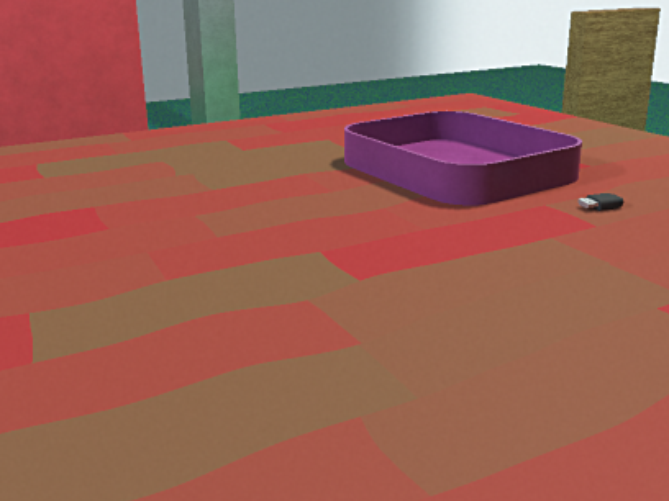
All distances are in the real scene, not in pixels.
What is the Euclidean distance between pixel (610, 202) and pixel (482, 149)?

Approximately 199 millimeters.

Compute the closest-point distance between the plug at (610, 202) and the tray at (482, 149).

Approximately 45 millimeters.

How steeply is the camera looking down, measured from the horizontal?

Approximately 22°.

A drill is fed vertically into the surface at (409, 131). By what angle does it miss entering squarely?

Approximately 90°.

